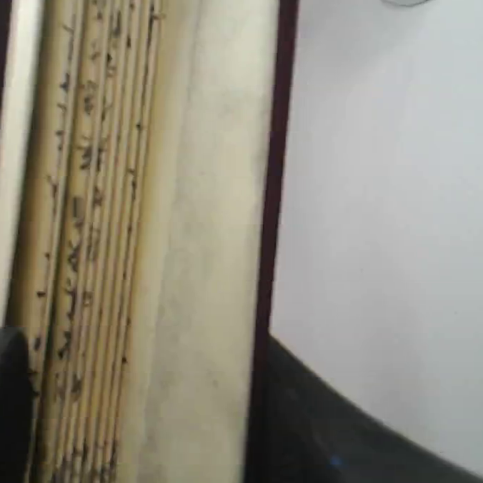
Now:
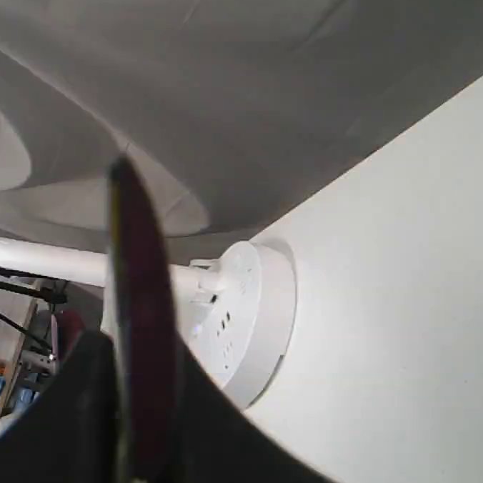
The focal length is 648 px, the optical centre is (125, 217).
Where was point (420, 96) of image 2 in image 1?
out of view
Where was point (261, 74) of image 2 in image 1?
out of view
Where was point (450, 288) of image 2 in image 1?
out of view
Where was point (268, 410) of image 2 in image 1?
out of view
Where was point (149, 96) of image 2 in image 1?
out of view
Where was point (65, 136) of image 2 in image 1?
out of view
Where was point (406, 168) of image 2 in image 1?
out of view
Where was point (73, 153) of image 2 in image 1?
out of view
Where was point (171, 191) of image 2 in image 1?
out of view
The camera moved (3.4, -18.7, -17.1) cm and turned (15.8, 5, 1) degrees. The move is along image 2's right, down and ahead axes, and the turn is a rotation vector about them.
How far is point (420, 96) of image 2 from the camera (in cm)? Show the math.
In image 1: out of view, so can't triangulate
Depth ≈ 152.8 cm
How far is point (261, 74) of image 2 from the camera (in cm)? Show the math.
In image 1: out of view, so can't triangulate
Depth ≈ 162.4 cm
